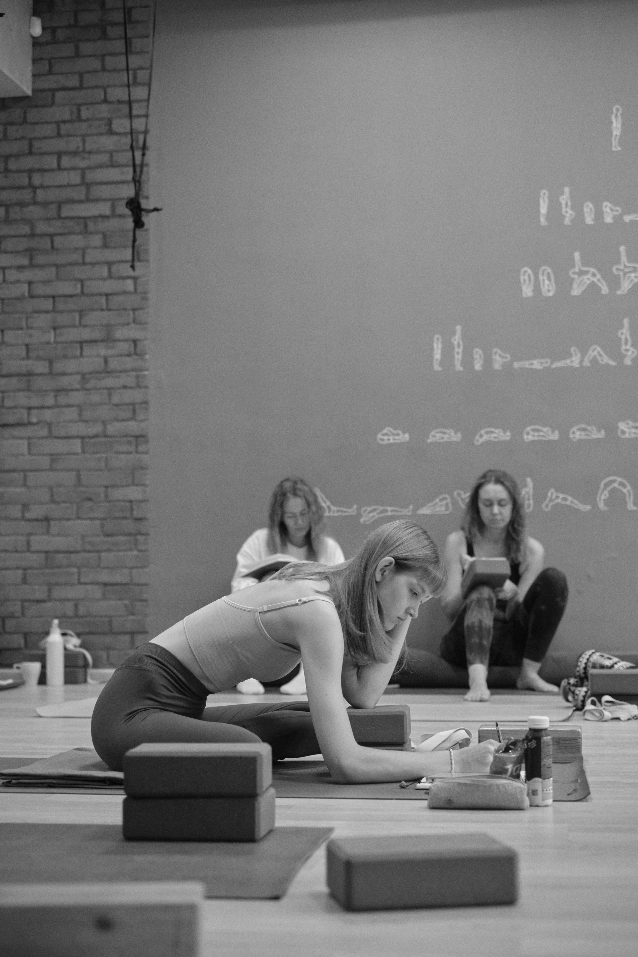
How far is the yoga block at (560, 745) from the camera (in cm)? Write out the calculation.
Edge pixels: (477, 738), (581, 746)
True size ≈ 23.9 cm
Size in pixels = √((581 - 477)² + (746 - 738)²) = 104 px
Focal length ≈ 1410 px
Depth = focal length × true size / size in pixels = 1410 × 23.9 / 104 = 324.0 cm
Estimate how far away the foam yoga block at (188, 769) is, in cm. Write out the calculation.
Edge pixels: (123, 769), (272, 769)
True size ≈ 24.7 cm
Size in pixels = 272 - 123 = 149 px
Depth = focal length × true size / size in pixels = 1410 × 24.7 / 149 = 233.7 cm
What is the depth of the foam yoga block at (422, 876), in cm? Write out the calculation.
Edge pixels: (326, 875), (517, 868)
True size ≈ 25.5 cm
Size in pixels = √((517 - 326)² + (875 - 868)²) = 191 px
Depth = focal length × true size / size in pixels = 1410 × 25.5 / 191 = 188.2 cm
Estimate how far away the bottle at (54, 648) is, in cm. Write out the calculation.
Edge pixels: (54, 618), (55, 686)
True size ≈ 26.7 cm
Size in pixels = √((55 - 54)² + (686 - 618)²) = 68 px
Depth = focal length × true size / size in pixels = 1410 × 26.7 / 68 = 553.6 cm
